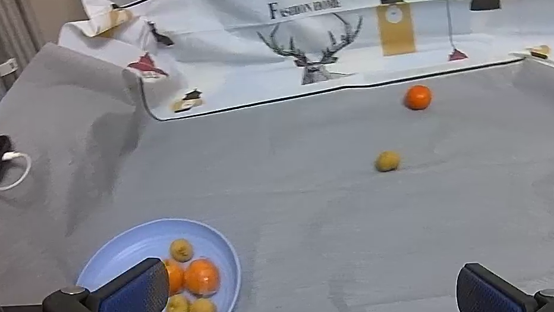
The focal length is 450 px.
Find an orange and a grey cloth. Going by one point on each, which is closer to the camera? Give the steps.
Orange: at (200, 274), depth ≈ 44.1 cm
Grey cloth: at (550, 177), depth ≈ 51.5 cm
Compare the depths: 44.1 < 51.5
Closer: orange
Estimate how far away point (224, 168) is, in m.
0.628
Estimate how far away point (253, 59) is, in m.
0.815
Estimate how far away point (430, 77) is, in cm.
70.7
